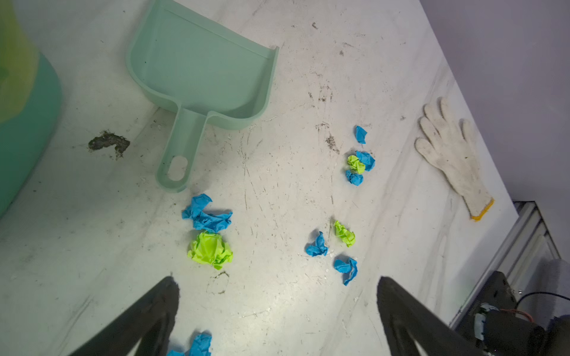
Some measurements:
Operator: If you start at the blue scrap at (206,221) and move toward the mint dustpan in the picture, do you go down or up?
Robot: up
Operator: Which direction, right or left, would a robot push the blue scrap to get it to the dark stain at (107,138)?
Robot: left
Operator: Say left or right: where is the gripper relative to the glove in the picture?
Robot: left
Operator: which direction does the mint dustpan need to be dragged to reach the glove, right or left?
Robot: right
Operator: in terms of distance from the camera, is the mint dustpan farther or closer than the glove?
Robot: closer
